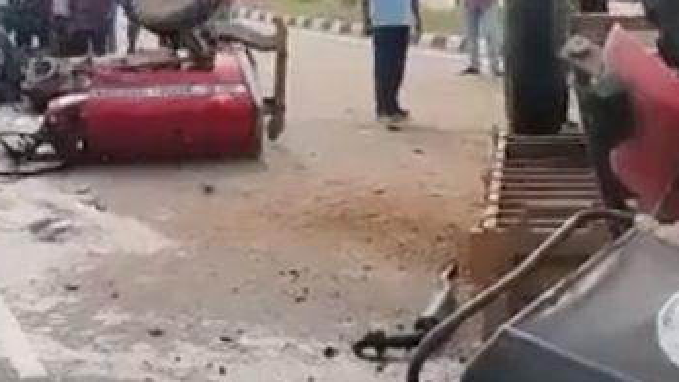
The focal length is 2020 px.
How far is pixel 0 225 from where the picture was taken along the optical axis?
997 cm

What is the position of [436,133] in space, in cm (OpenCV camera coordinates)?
(67, -40, 1395)

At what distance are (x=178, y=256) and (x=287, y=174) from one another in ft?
8.83

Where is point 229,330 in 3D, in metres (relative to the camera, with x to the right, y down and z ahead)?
(-0.40, 0.51, 7.39)

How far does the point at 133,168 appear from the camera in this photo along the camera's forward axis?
11816mm

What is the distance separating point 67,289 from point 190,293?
21.5 inches

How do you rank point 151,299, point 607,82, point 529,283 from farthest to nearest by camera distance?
1. point 151,299
2. point 529,283
3. point 607,82

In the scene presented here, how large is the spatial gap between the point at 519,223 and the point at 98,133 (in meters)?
5.75

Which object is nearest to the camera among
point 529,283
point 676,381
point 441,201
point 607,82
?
point 676,381

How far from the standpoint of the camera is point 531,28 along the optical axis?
751cm

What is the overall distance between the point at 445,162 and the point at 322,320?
15.4 ft

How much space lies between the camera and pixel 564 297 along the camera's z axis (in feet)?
9.51

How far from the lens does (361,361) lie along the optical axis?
6.87 m

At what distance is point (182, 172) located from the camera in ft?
38.2

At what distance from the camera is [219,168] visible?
1179cm

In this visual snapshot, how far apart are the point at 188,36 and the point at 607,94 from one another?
8769 millimetres

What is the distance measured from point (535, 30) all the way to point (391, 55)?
7453mm

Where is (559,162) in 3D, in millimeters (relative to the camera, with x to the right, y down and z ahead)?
(806, -104, 7424)

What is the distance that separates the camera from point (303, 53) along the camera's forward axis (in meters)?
24.0

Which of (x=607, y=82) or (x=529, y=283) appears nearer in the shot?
(x=607, y=82)

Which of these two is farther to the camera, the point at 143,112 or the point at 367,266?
the point at 143,112

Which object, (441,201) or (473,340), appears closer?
(473,340)

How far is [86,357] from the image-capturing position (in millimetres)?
7010
